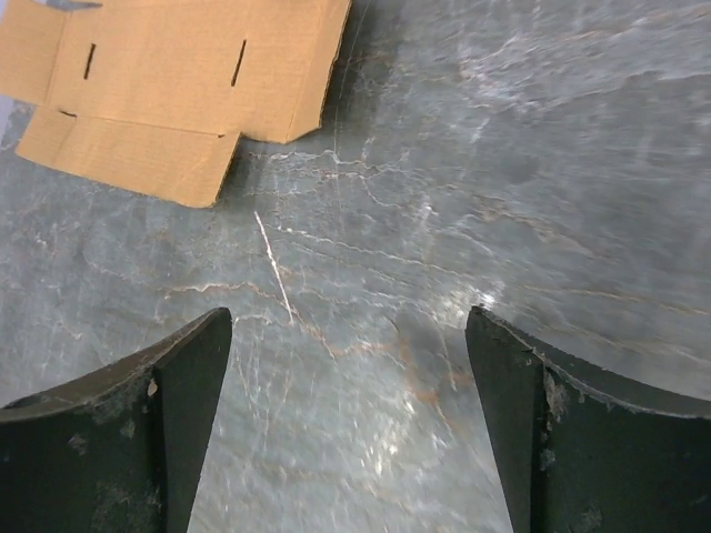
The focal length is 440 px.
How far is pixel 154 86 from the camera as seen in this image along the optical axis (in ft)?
1.002

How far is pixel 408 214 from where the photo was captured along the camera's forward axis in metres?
0.202

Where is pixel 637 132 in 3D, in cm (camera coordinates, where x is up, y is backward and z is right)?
(5.0, -16.0, 10.6)

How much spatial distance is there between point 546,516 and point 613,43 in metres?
0.170

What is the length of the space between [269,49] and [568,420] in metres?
0.251

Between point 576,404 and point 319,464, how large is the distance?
161 millimetres

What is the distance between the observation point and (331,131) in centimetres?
22.8

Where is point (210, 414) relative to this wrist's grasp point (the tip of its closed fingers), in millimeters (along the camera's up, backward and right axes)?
(-26, 20, -40)

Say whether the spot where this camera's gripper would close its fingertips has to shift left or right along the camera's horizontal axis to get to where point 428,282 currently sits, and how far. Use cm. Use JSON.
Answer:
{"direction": "right", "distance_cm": 3.6}

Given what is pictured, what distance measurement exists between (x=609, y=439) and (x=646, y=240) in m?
0.115

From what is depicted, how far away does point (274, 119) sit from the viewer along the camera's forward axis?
24.7 centimetres

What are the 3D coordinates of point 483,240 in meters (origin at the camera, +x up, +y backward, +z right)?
(0.011, -0.184, 0.055)

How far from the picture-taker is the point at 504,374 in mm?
114

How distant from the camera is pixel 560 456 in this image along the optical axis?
0.276 feet

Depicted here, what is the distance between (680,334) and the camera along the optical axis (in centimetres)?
14.8

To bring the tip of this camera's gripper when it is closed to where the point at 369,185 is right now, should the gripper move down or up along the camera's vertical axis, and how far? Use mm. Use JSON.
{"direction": "up", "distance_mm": 58}

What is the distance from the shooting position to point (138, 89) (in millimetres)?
315

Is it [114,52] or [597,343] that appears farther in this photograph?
[114,52]

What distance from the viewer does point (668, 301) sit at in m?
0.151

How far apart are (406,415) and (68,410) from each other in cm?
14.8

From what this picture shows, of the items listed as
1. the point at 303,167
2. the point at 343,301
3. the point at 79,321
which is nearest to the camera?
the point at 343,301

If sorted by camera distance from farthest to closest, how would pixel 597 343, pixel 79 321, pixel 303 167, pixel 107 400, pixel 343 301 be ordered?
pixel 79 321, pixel 303 167, pixel 343 301, pixel 597 343, pixel 107 400

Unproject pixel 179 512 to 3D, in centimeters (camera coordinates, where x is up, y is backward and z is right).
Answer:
(-6.0, -10.6, -4.3)

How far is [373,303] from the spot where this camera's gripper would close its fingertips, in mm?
58

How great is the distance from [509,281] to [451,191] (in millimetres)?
47

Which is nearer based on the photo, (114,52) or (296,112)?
(296,112)
